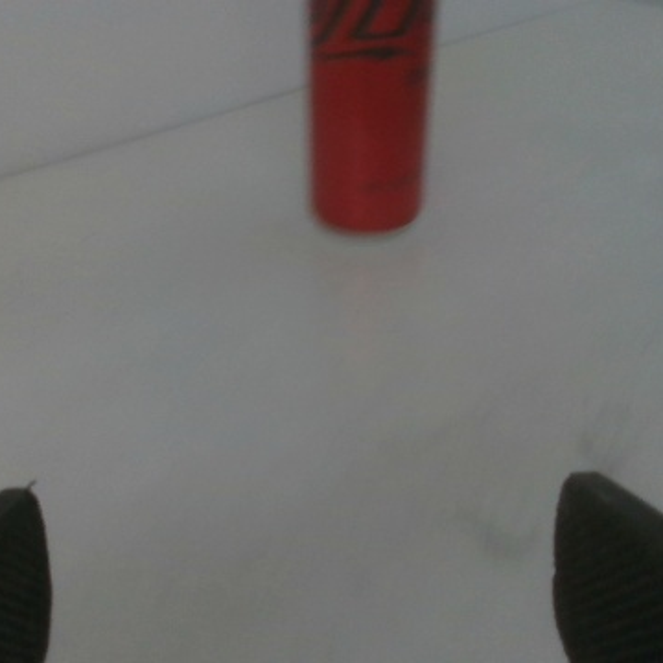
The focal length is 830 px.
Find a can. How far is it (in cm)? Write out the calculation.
Location: (369, 111)
Edge pixels: (310, 116), (426, 116)
Size in pixels = 426 - 310 = 116 px
Real size ~ 5.2 cm
Depth = focal length * real size / size in pixels = 830 * 5.2 / 116 = 37.2 cm
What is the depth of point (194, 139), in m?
0.52
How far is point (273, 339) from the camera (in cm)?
34.2
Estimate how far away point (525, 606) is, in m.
0.23
